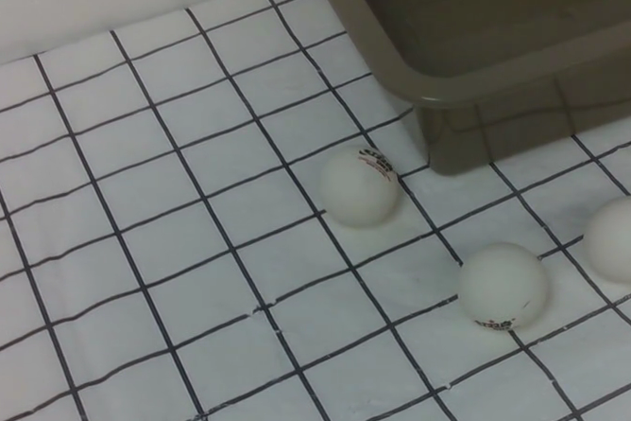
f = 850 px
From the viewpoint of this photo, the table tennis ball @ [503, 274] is 377mm away.
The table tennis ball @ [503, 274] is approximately 41mm in width.
